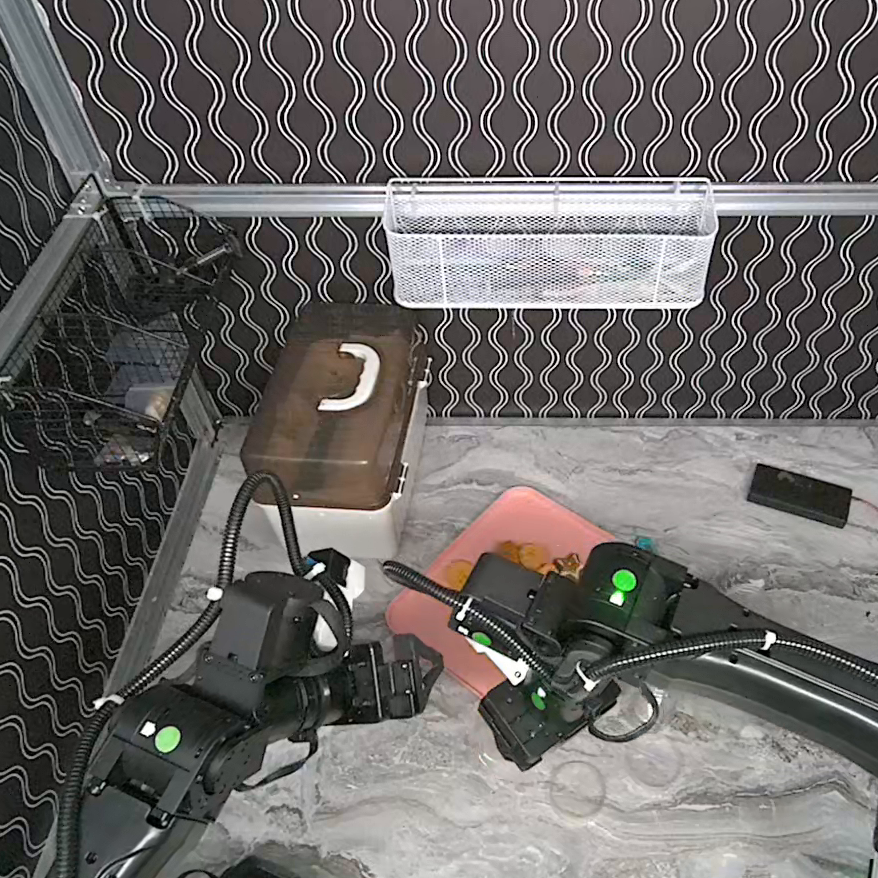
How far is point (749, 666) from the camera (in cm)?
45.1
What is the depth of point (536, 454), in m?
1.191
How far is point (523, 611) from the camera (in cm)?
51.3
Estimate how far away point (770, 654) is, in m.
0.452
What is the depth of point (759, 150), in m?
0.930
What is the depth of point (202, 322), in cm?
112.9
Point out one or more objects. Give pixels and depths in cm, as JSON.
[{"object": "black wire basket", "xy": [94, 352], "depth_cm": 95.6}, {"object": "brown lid storage box", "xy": [339, 410], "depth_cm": 96.3}, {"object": "black battery pack", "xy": [779, 489], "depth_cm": 112.0}, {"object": "white wire basket", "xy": [513, 235], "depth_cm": 60.8}]
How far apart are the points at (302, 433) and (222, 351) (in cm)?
22.4
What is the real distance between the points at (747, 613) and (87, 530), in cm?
83.5
